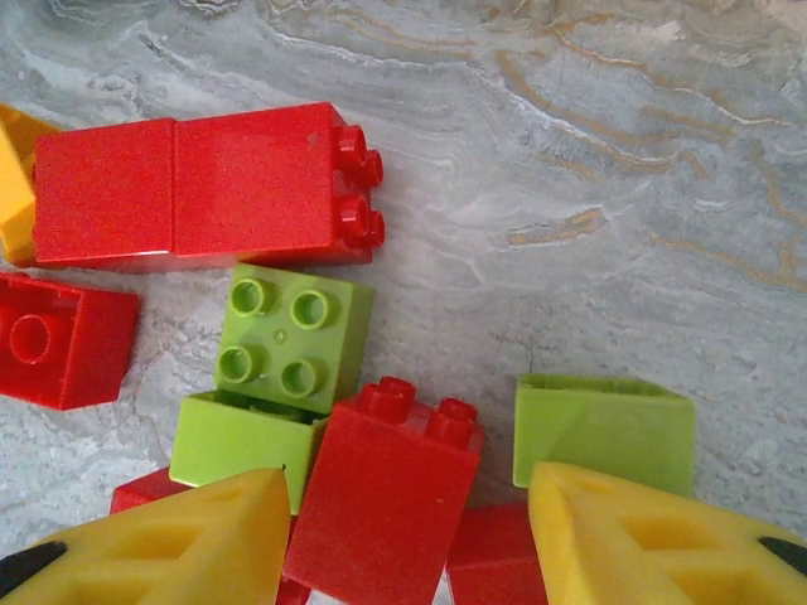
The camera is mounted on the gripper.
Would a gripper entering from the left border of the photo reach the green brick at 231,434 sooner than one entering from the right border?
yes
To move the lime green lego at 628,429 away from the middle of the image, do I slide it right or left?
right
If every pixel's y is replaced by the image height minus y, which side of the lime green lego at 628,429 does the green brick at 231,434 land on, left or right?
left
